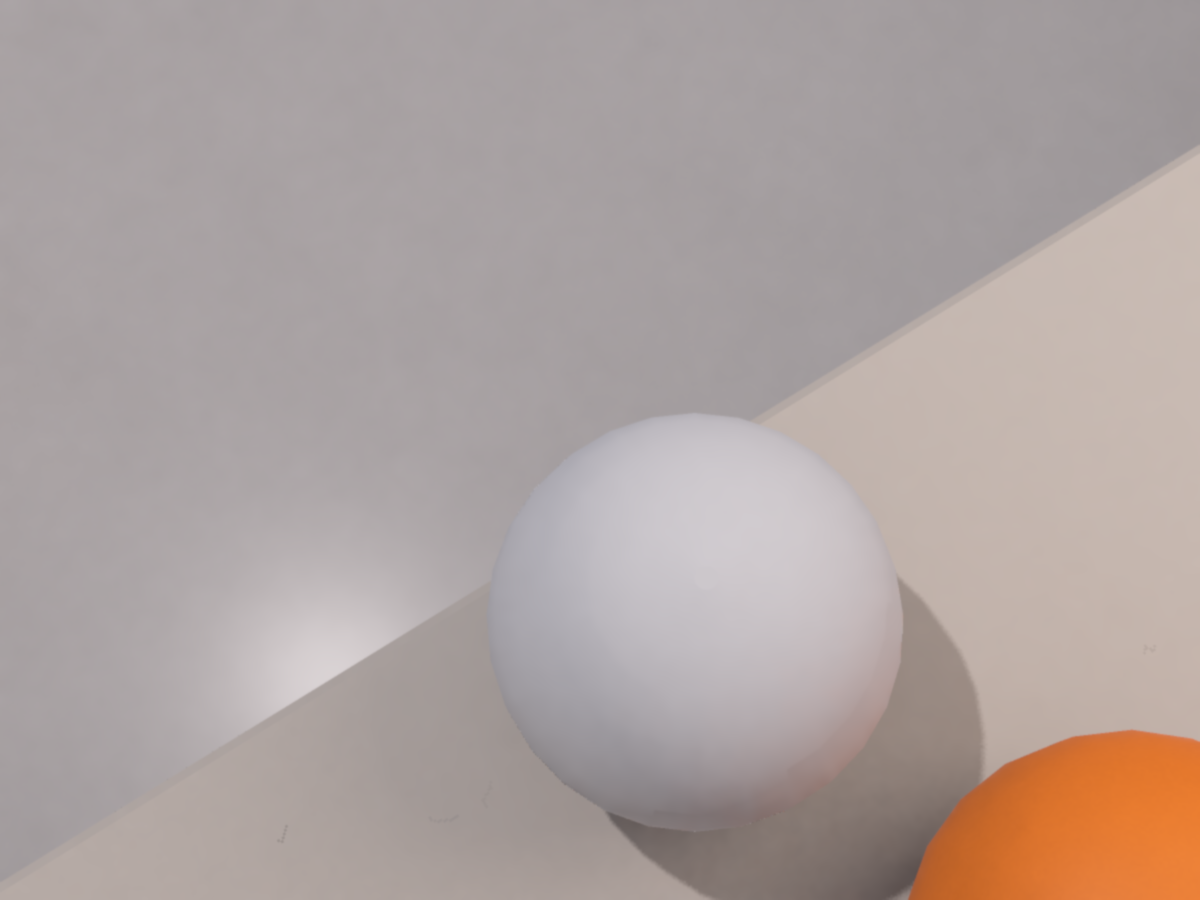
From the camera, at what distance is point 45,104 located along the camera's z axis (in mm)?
1160

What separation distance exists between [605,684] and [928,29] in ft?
3.431

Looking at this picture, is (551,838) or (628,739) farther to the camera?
(551,838)

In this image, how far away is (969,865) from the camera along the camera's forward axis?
0.226m

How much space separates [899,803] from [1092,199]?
3.100 feet

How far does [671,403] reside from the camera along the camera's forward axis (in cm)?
109.2

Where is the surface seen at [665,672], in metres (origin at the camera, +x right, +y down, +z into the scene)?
(0.009, 0.031, 0.219)

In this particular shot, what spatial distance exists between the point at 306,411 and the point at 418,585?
15.0cm

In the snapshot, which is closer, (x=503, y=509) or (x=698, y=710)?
(x=698, y=710)

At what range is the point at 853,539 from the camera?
23.2 centimetres

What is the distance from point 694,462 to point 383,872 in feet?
0.324

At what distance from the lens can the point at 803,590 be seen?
0.222 m

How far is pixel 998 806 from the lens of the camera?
9.06 inches

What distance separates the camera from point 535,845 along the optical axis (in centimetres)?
27.4

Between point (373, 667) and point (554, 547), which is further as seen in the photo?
point (373, 667)

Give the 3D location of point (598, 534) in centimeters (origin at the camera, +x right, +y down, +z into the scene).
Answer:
(0.0, 1.2, 22.6)

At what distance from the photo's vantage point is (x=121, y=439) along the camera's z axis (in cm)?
108.6
